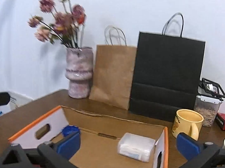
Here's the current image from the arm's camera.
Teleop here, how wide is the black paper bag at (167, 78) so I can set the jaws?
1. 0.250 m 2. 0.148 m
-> 1
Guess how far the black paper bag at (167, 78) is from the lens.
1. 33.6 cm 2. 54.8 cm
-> 2
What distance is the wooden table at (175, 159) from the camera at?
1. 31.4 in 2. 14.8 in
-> 2
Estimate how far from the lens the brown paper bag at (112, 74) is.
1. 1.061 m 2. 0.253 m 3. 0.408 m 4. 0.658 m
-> 4
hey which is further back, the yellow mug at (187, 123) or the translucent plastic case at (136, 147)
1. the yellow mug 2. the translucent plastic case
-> 1
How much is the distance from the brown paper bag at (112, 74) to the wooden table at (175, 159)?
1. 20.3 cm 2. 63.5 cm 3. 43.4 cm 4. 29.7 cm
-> 3
